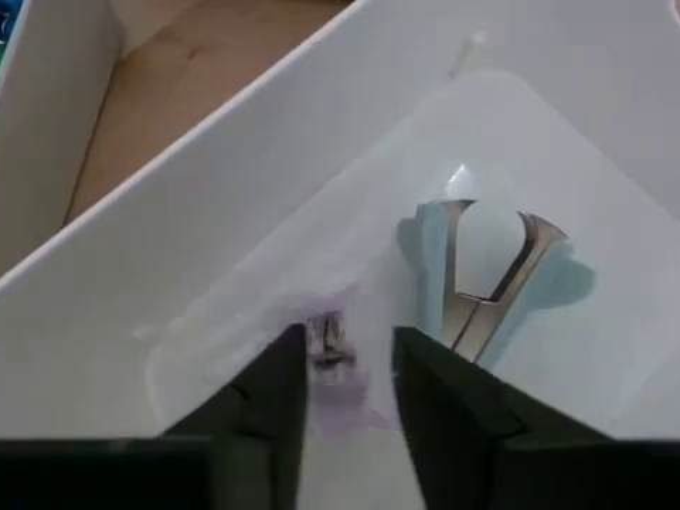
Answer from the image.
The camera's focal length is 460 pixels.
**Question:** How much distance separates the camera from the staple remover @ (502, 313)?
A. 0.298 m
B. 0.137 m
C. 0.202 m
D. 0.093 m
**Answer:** B. 0.137 m

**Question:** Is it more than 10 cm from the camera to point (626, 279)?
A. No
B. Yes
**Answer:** B. Yes

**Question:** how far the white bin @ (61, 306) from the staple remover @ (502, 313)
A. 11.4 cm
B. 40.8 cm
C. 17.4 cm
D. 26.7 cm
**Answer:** A. 11.4 cm

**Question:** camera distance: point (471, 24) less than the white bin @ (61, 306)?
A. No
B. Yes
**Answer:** A. No

